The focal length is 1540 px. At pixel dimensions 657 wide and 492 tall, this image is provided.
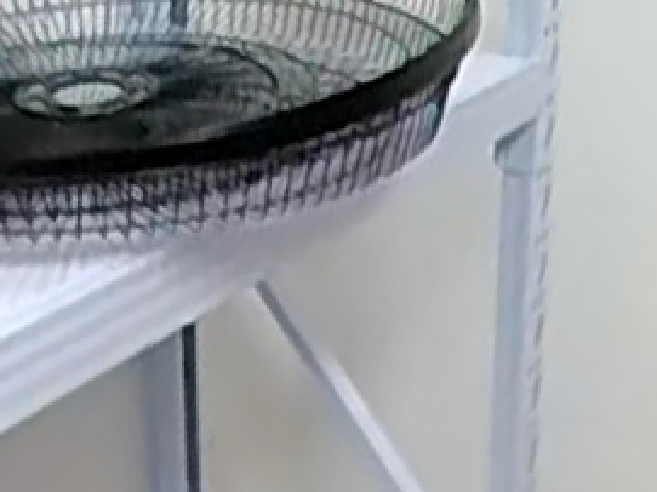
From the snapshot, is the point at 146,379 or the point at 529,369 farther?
the point at 146,379

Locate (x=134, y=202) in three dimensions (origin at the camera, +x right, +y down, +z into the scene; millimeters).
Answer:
(-104, -23, 821)

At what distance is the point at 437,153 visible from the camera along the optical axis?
1.698 meters

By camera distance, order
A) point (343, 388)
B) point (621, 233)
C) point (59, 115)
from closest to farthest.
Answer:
point (59, 115) → point (343, 388) → point (621, 233)

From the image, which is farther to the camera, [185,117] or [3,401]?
[185,117]

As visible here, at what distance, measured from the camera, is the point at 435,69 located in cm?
91.5

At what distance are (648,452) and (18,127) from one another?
997mm

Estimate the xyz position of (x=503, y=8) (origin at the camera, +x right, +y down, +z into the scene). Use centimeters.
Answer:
(14.2, -19.4, 128.4)

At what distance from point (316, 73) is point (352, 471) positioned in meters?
1.034

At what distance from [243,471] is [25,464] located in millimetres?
499

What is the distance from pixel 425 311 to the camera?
178.4cm

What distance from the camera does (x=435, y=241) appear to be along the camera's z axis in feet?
5.810

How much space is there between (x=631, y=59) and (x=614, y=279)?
0.849 feet

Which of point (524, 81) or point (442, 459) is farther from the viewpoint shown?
point (442, 459)

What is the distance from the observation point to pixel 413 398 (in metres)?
1.797

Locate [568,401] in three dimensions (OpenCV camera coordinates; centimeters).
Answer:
(26.9, 17.5, 176.0)

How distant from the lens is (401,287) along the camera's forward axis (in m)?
1.783

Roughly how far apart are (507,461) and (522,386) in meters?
0.078

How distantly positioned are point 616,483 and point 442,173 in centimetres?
41.1

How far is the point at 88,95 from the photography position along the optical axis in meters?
1.003

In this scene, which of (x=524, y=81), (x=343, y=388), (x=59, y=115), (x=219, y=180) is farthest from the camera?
(x=343, y=388)

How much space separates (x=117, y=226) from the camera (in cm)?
82.1

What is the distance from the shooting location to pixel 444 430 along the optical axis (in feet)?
5.907
